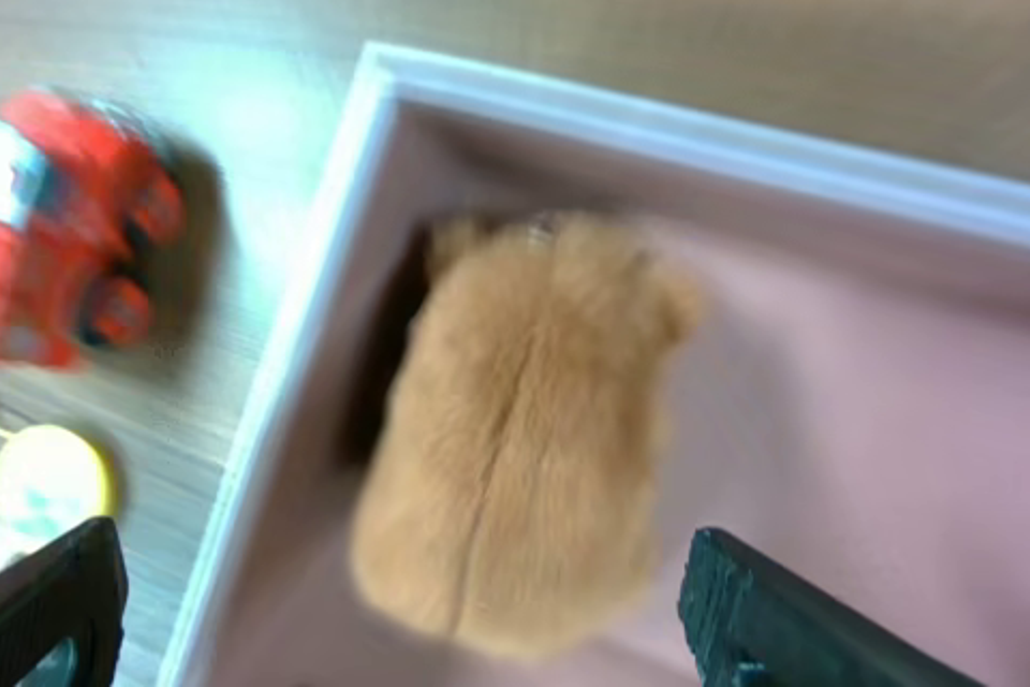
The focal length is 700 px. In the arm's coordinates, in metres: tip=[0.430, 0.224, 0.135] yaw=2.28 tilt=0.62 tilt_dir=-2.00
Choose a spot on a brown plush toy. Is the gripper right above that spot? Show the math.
Brown plush toy: at (518, 430)
Where the gripper would land: (484, 499)
Gap right in the picture: about 0.007 m
Gap up in the picture: about 0.015 m
Picture right, in the arm's axes = (cos(yaw), sin(yaw)) = (cos(2.28), sin(2.28)) = (-0.651, 0.759)
Picture up, in the arm's axes = (-sin(yaw), cos(yaw)) = (-0.759, -0.651)
Move = gap right * picture right + gap up * picture up = 0.007 * (-0.651, 0.759) + 0.015 * (-0.759, -0.651) = (-0.016, -0.004) m
Goal = tip + move = (0.430, 0.224) + (-0.016, -0.004) = (0.414, 0.220) m
Length of the move = sqrt((-0.016)^2 + (-0.004)^2) = 0.016 m
Lined up (within 0.02 m)? 0.016 < 0.02, so yes
